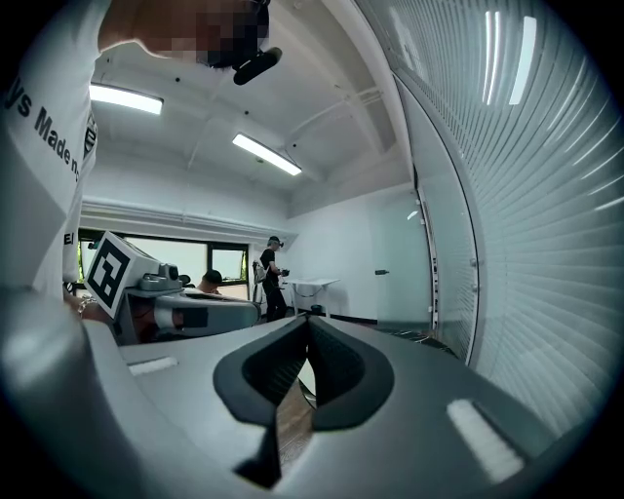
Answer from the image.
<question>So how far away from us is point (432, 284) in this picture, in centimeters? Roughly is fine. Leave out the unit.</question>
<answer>172</answer>
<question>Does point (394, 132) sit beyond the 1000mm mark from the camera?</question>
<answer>yes</answer>
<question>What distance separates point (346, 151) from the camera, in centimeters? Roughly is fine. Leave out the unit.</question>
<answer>249</answer>
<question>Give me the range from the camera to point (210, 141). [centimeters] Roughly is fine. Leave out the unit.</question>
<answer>177</answer>
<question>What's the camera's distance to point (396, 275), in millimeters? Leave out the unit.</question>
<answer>2016</answer>
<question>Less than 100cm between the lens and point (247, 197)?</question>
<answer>no</answer>
